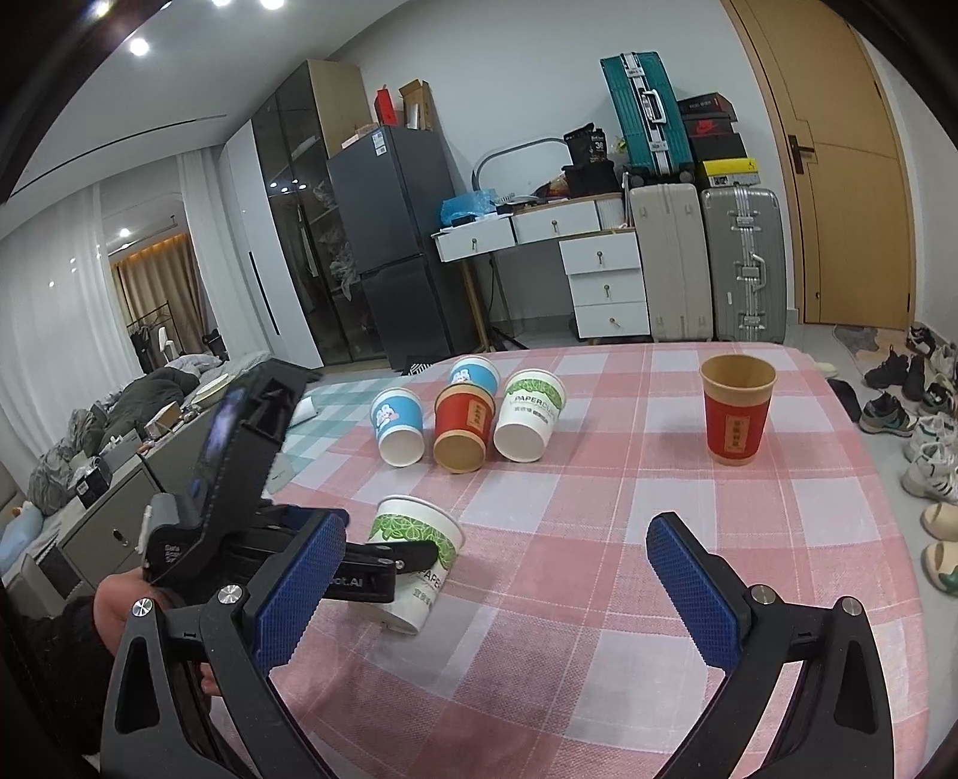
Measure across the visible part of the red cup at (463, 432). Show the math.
Physical span ≈ 10.3 cm
Opposite edges: (462, 472), (465, 384)
Span in the image = √((465 - 462)² + (472 - 384)²) = 88 px
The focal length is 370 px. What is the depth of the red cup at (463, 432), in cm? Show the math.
Distance from the camera = focal length · physical span / span in the image = 370 · 10.3 / 88 = 43.3 cm
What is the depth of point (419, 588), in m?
0.222
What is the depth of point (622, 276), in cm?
149.7
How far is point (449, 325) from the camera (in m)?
2.033
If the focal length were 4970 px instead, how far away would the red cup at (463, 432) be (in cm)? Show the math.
Distance from the camera = focal length · physical span / span in the image = 4970 · 10.3 / 88 = 581.7 cm
